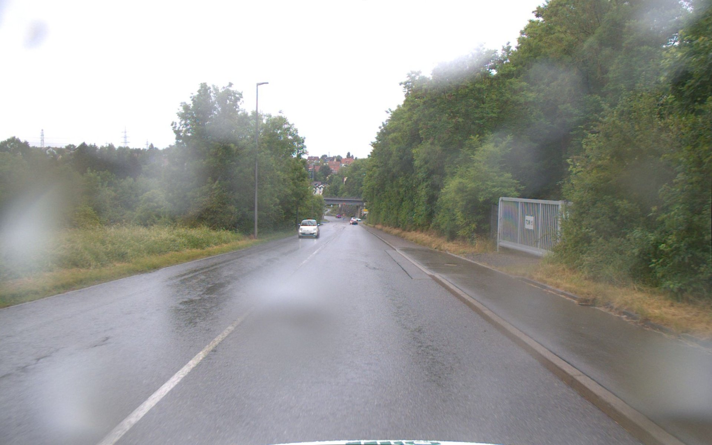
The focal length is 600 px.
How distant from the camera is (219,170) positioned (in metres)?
40.2

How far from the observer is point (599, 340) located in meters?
7.35

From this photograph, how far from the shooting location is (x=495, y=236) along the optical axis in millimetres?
27450

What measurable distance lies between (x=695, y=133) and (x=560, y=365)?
7678 mm

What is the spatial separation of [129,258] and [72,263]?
3035 millimetres

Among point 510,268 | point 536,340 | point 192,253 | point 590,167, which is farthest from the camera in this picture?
point 192,253

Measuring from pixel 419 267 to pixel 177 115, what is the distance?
2672cm

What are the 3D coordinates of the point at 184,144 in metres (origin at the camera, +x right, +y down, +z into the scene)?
(-11.73, -4.69, 39.55)

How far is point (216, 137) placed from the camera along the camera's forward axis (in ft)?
126

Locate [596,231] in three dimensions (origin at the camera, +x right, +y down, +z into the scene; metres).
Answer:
(5.73, 0.30, 14.62)

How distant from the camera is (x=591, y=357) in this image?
6273 millimetres

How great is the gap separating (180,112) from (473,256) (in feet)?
77.1

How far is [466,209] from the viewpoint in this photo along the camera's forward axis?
28718 millimetres

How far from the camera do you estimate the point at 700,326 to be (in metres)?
7.97

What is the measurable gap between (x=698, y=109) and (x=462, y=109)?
24.2m

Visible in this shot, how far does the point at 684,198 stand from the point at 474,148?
920 inches

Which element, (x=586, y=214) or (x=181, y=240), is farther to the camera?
(x=181, y=240)

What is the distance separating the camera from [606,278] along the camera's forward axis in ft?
42.8

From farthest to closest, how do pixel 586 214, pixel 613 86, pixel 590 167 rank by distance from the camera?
pixel 613 86 → pixel 590 167 → pixel 586 214

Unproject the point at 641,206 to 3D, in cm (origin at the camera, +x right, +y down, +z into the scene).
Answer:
(634, -27, 1355)

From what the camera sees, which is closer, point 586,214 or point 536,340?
point 536,340

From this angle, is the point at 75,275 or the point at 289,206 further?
the point at 289,206

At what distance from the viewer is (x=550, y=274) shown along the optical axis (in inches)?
604
